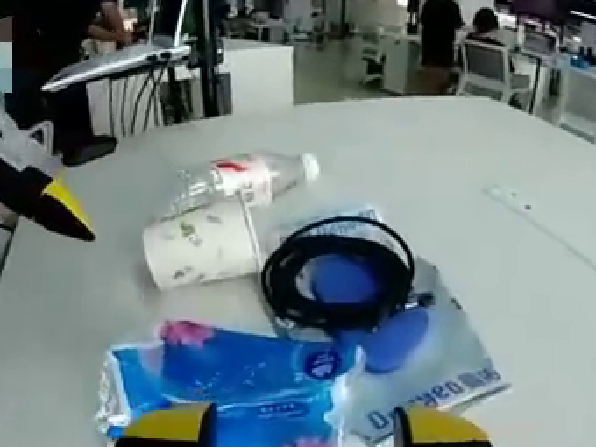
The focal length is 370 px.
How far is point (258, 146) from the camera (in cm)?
54.7
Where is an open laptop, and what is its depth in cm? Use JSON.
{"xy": [134, 58], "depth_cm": 51.5}
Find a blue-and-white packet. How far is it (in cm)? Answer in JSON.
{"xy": [430, 356], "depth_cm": 22.5}
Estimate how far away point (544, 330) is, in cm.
24.7
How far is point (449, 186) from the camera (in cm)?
44.5
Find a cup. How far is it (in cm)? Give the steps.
Pixel: (198, 242)
Edges: (146, 255), (255, 233)
Size in pixels = √((255 − 146)² + (255 − 233)²) = 111 px
Actual size ≈ 8.1 cm
Distance from the camera = focal length × actual size / size in pixels = 370 × 8.1 / 111 = 27.0 cm
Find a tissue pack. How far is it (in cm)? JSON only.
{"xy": [230, 409], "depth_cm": 16.7}
